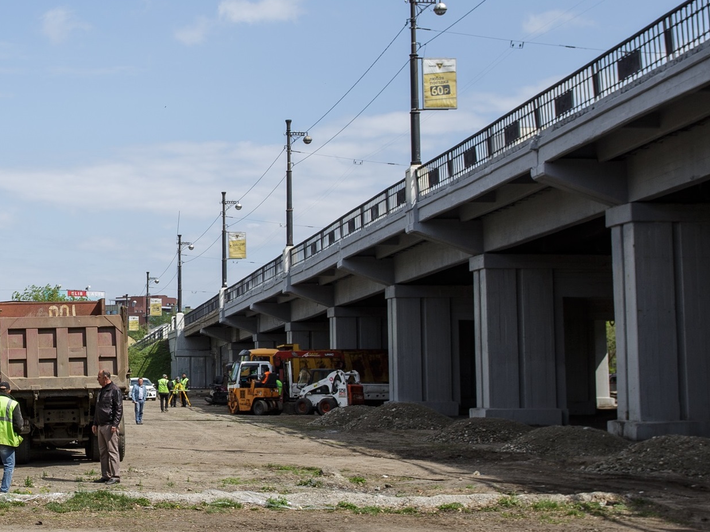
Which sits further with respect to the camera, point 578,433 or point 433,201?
point 433,201

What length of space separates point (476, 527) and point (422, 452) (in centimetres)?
1306

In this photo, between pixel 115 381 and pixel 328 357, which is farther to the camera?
pixel 328 357

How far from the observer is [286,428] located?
38539 mm

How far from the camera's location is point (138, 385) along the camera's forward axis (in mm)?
45335

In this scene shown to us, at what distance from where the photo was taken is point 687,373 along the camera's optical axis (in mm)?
26553

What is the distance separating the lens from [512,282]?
36.7 metres

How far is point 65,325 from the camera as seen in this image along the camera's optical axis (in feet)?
66.2

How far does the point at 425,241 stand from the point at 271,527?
2965 cm

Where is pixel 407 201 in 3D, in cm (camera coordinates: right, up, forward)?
(180, 225, 3853)

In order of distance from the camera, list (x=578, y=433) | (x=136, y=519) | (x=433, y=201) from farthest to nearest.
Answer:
(x=433, y=201) → (x=578, y=433) → (x=136, y=519)

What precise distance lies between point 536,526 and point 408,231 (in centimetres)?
2471

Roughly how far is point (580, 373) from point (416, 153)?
56.6ft

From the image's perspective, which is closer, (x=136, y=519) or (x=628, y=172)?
(x=136, y=519)

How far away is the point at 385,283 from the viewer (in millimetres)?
47006

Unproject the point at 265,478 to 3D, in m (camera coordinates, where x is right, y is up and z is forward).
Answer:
(-1.57, -3.72, 19.06)

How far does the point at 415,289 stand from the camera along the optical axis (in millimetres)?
46653

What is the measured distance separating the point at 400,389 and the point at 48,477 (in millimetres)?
27328

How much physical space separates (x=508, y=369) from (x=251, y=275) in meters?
38.9

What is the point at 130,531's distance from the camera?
12.7 m

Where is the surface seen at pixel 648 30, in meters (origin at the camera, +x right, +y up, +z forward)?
(6.11, 4.93, 23.63)

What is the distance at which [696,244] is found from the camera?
27.4m

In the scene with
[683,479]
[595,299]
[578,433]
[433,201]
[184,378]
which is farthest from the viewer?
[184,378]
